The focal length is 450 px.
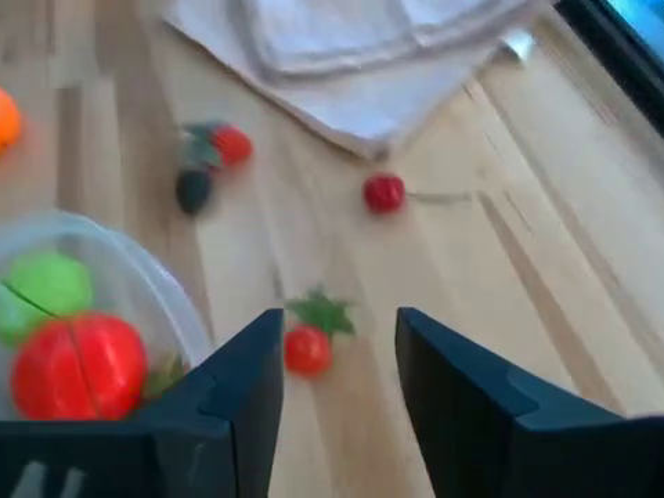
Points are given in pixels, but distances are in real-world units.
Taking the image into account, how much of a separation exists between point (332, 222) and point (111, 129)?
17.5cm

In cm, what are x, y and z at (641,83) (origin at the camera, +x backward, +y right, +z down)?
(-32.8, 21.7, -11.7)

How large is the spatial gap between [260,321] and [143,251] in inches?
7.84

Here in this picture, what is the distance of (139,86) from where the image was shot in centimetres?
32.9

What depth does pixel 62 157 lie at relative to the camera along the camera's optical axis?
299mm

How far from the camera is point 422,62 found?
331 millimetres

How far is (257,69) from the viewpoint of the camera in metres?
0.333

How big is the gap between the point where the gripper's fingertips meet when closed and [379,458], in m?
0.141

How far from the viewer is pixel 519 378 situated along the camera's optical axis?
0.233 feet

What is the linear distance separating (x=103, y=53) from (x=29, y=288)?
22.6 centimetres

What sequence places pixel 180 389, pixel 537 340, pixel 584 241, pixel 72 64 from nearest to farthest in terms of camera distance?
pixel 180 389
pixel 537 340
pixel 584 241
pixel 72 64

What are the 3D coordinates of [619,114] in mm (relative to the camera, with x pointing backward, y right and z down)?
(-324, 200, -94)

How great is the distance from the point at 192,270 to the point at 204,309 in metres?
0.026

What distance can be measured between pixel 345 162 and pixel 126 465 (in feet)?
0.906

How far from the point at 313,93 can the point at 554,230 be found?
0.184 metres

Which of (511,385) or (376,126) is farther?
(376,126)

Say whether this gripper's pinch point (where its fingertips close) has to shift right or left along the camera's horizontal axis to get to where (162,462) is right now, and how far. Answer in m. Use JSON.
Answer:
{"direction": "left", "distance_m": 0.018}

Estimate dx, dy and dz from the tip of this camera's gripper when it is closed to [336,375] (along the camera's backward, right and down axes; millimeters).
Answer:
(-129, -2, 48)

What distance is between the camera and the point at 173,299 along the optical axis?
25.4 cm

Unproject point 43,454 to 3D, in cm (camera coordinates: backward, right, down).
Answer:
(-3.4, -2.3, 1.6)

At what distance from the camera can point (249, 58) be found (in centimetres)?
33.7

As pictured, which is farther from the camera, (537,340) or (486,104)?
(486,104)

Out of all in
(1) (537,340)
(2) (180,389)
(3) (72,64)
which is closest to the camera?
(2) (180,389)

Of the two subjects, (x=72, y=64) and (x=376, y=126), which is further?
(x=72, y=64)

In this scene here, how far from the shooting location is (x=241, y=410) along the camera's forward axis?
2.47 inches

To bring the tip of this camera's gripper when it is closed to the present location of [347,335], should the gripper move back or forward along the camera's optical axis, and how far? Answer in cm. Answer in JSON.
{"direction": "forward", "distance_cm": 13.9}

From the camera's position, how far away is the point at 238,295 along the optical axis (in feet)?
0.842
